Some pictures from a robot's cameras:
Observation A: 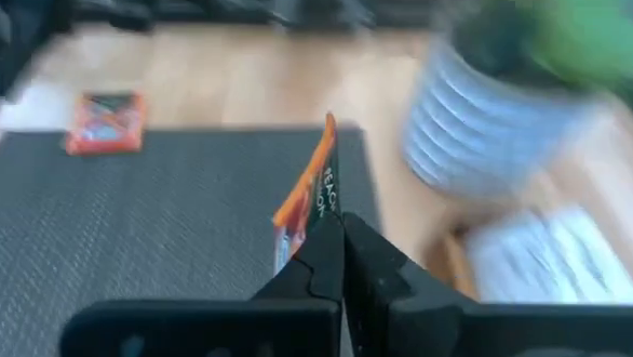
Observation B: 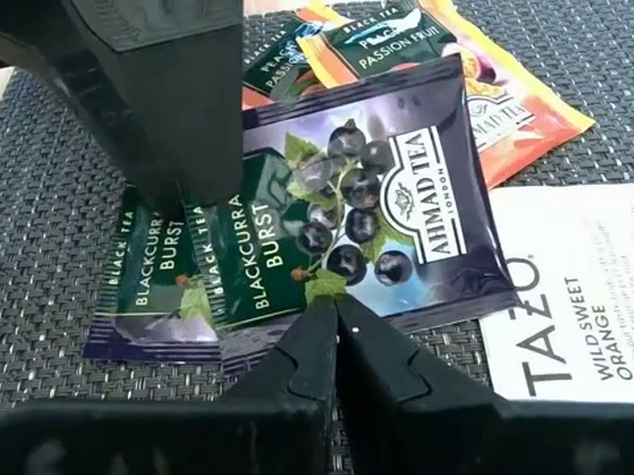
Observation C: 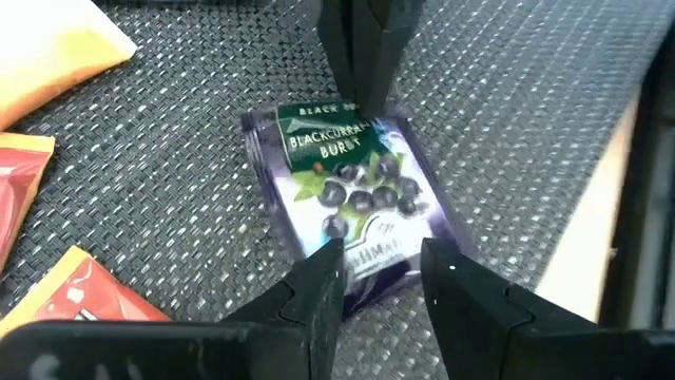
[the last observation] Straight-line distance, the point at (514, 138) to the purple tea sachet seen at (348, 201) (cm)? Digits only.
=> 8.8
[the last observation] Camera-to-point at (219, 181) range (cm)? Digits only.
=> 12.2
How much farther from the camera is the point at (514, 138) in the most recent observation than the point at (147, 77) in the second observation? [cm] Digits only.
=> 6.6
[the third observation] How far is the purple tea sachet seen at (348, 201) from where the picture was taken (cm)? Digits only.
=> 11.6
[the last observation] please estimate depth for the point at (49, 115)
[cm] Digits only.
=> 12.1
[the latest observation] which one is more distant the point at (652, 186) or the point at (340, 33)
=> point at (652, 186)
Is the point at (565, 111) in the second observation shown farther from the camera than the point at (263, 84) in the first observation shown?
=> No
